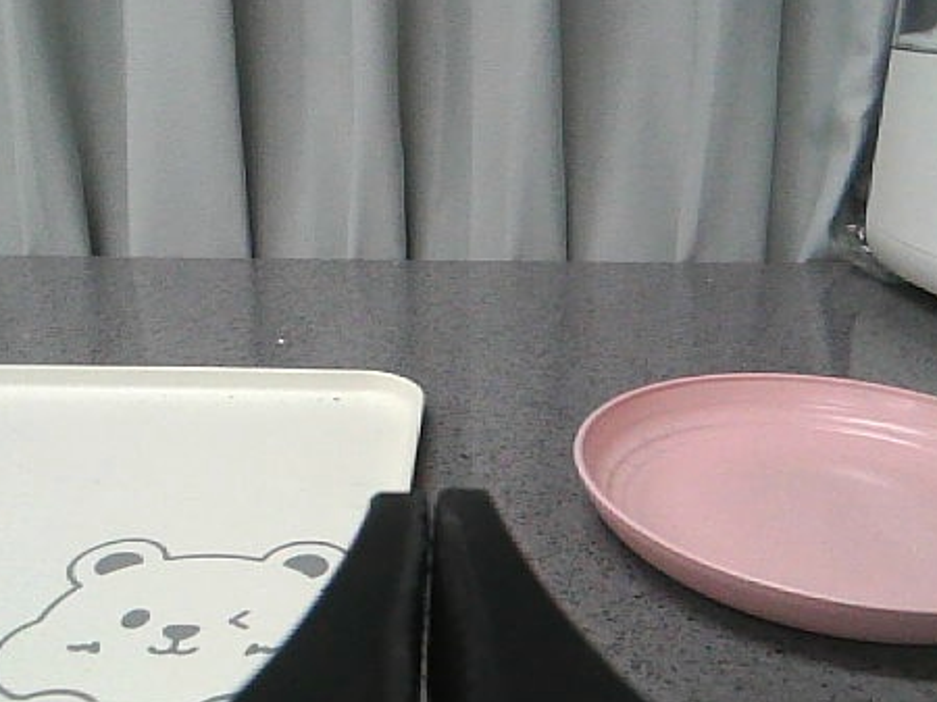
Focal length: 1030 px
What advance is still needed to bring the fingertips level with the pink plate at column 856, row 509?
0.250 m.

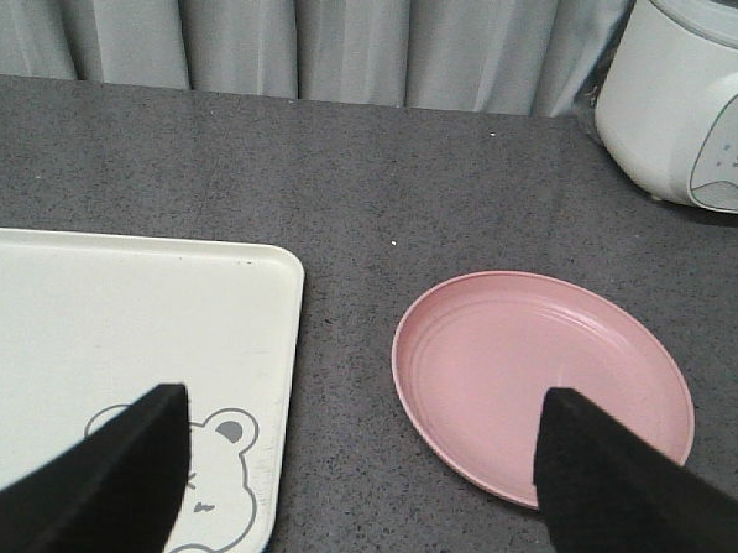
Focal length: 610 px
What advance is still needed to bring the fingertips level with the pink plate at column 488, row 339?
0.304 m.

